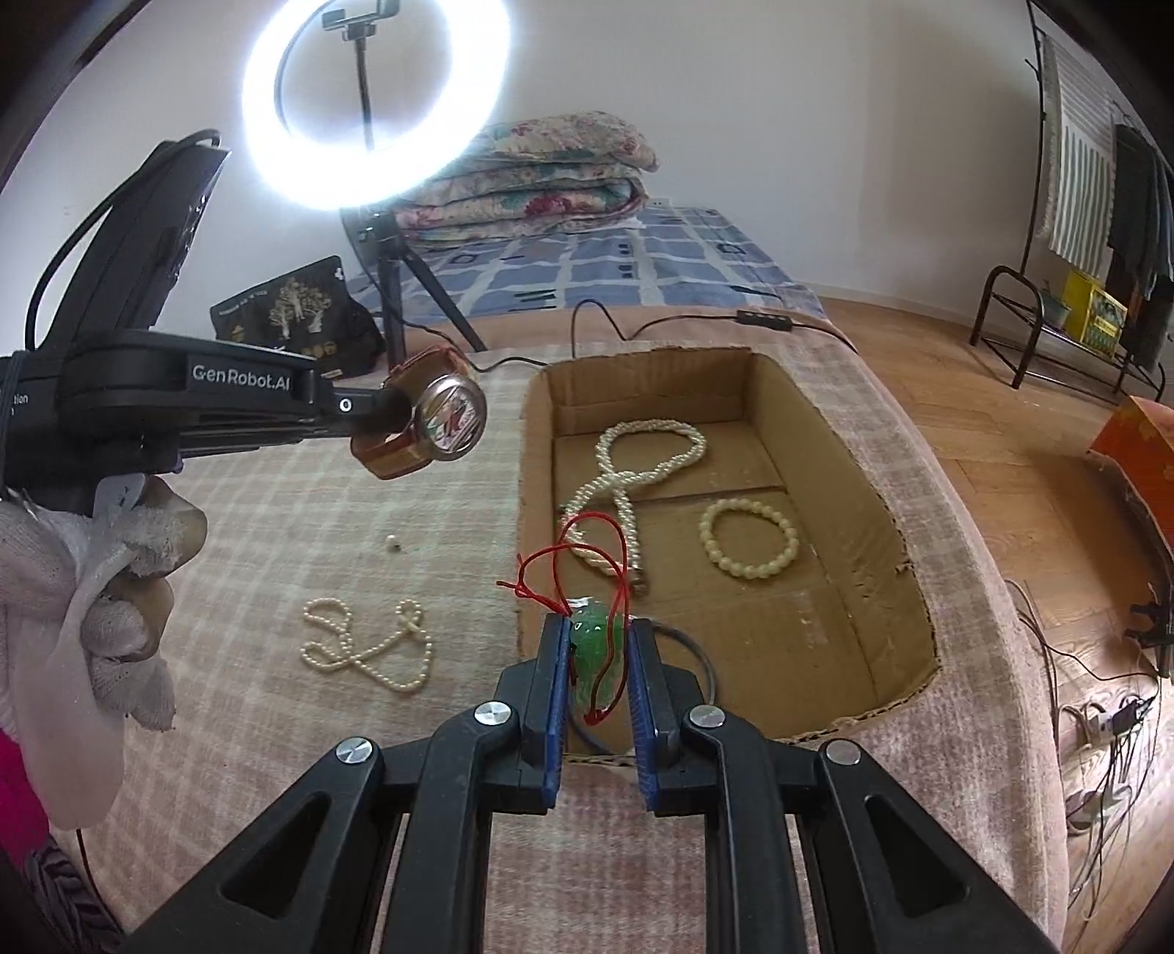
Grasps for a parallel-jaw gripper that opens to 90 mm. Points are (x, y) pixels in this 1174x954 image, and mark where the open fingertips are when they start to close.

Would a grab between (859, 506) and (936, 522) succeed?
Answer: No

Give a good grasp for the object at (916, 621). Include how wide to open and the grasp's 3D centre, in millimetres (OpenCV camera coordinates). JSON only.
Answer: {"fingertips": [[506, 499], [566, 486]], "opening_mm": 35, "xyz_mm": [-31, -10, 256]}

